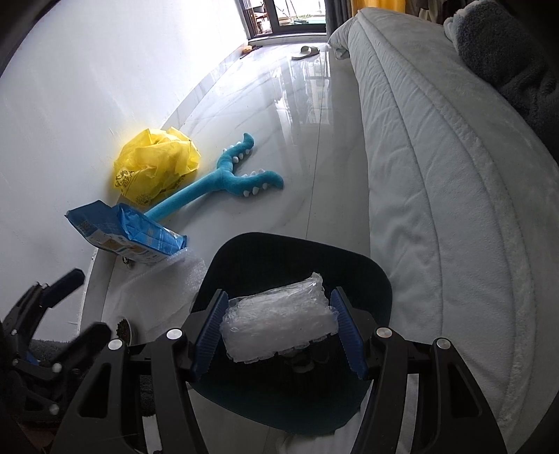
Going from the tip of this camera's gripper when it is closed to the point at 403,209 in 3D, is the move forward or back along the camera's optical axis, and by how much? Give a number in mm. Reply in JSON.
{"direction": "forward", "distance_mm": 57}

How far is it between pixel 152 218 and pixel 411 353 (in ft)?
2.37

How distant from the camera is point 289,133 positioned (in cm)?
74.0

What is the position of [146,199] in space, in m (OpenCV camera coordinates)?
(-0.476, -0.129, 0.656)

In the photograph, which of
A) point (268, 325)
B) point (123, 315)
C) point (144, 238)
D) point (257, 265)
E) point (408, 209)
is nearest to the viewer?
point (268, 325)

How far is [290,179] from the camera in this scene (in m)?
0.65

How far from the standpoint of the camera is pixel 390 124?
0.742 feet

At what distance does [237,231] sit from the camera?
60.3 cm

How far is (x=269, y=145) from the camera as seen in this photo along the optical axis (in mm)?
729

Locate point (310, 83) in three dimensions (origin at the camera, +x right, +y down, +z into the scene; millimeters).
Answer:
(160, -785, 896)

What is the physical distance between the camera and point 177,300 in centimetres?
54.0

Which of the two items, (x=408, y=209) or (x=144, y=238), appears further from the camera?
(x=144, y=238)

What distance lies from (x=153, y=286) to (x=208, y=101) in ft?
3.31

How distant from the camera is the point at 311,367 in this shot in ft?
1.31

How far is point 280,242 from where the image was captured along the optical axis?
254 mm

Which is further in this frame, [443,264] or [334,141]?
[334,141]

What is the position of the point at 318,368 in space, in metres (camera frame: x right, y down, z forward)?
(0.085, 0.291, 0.400)

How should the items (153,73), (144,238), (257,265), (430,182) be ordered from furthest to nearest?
(153,73), (144,238), (257,265), (430,182)

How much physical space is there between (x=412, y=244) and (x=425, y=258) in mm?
25

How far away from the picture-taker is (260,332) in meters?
0.10

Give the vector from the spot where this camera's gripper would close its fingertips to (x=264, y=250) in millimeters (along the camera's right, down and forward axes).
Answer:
(-20, -17, 139)

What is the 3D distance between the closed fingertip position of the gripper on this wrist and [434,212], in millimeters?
136

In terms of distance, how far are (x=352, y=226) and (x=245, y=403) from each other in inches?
18.79

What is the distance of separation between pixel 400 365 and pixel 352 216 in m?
0.54

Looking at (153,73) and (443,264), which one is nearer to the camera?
(443,264)

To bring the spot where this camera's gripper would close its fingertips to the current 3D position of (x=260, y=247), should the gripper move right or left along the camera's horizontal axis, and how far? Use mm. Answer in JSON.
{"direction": "left", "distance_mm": 24}

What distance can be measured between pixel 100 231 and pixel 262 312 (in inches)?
19.70
